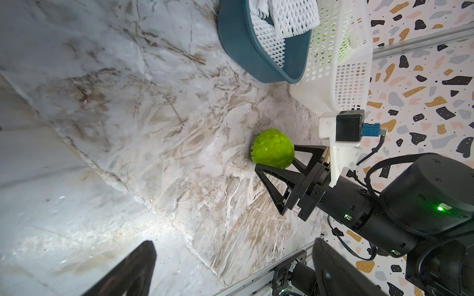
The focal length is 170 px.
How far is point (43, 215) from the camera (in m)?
0.134
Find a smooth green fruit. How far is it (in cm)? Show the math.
Pixel: (272, 149)
Endpoints: (252, 143), (294, 151)
Size in the image = sqrt((294 - 252)**2 + (151 - 143)**2) = 43 px
Actual size ~ 7.0 cm
Depth = focal length * actual size / size in the image = 170 * 7.0 / 43 = 27.7 cm
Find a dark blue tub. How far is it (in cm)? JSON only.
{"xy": [239, 40], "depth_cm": 20.8}
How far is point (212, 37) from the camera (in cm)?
22.6
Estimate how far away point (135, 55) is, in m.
0.166
